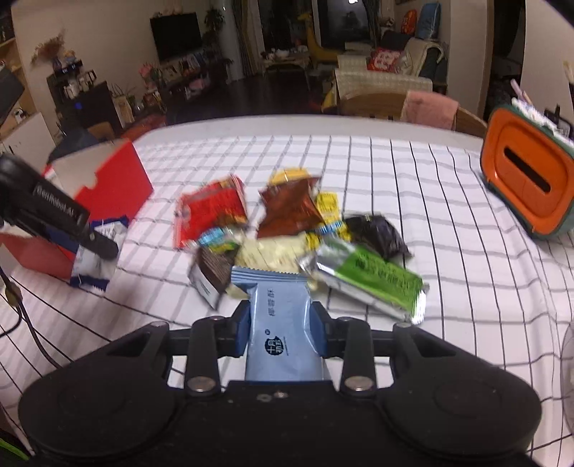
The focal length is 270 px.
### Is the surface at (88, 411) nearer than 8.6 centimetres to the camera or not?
yes

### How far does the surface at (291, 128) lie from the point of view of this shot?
~52.8 centimetres

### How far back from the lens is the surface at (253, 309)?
~13.3 centimetres

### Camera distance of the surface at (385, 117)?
~66.5 centimetres

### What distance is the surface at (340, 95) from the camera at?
~167.4 centimetres

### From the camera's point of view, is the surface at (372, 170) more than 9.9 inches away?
yes

